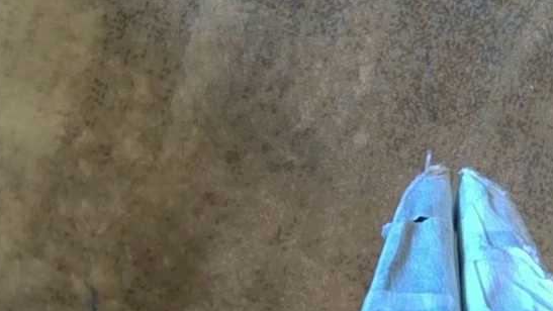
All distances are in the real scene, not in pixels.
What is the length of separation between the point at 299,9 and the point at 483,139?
0.173 meters

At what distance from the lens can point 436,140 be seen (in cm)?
50.3

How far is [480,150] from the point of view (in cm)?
49.7

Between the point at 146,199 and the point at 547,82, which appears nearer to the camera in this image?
the point at 547,82

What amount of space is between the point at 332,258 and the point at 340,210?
40 mm

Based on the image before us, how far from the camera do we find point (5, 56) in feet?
1.808

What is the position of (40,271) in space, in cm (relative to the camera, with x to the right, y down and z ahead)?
(-18.7, 9.6, 55.8)

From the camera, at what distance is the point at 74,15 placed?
21.27 inches

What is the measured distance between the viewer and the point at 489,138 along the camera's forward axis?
1.627 ft

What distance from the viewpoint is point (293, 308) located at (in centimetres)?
53.0

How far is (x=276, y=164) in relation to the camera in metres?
0.524

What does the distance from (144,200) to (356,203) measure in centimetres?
16.8

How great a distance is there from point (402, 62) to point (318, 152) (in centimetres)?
9.6

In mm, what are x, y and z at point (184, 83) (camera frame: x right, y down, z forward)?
(-68, -54, 531)

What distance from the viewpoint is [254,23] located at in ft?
1.703

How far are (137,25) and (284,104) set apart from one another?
125 mm

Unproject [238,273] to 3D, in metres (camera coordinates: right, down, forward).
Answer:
(-0.030, 0.096, 0.535)

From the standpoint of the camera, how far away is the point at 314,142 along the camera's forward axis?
1.699 feet

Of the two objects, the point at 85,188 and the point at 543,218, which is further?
the point at 85,188

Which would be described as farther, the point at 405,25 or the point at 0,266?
the point at 0,266

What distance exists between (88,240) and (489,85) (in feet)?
1.119
